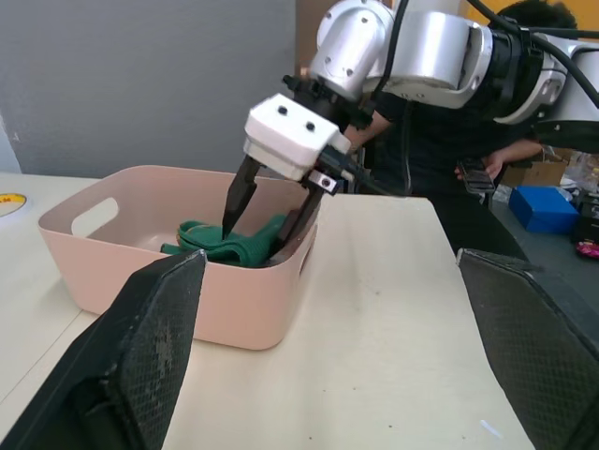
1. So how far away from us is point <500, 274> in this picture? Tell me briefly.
I'd estimate 8 centimeters.
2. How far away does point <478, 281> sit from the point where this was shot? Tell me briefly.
9 centimeters, roughly.
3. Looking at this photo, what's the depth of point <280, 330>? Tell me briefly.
33 centimeters or so.
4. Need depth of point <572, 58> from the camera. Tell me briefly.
Around 26 centimeters.
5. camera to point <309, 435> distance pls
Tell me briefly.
26 centimeters from the camera.
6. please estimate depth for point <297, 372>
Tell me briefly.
Looks like 31 centimeters.
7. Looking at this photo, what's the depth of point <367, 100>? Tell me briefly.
That's 29 centimeters.
